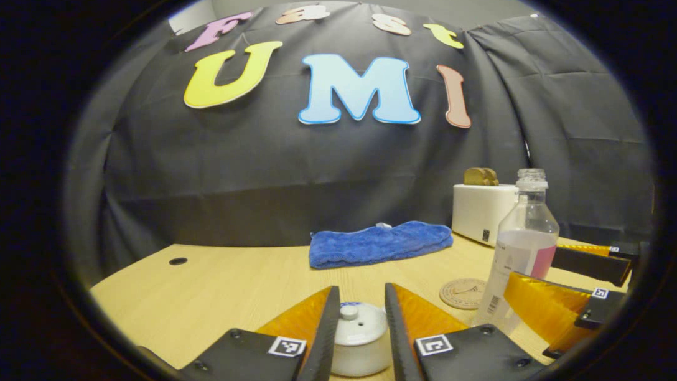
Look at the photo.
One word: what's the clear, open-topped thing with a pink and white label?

Bottle

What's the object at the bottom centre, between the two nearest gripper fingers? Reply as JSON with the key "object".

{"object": "small white lidded pot"}

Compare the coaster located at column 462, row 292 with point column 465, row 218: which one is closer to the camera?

The coaster located at column 462, row 292

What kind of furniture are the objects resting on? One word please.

Table

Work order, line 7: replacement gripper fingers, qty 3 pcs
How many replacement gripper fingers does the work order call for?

The work order calls for 3 pcs.

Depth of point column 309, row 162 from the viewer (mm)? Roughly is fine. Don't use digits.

Five hundred forty-five millimetres

